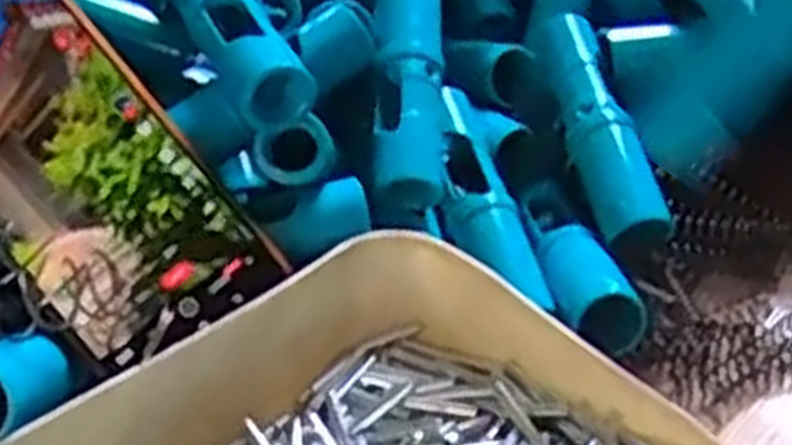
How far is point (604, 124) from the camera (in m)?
0.510
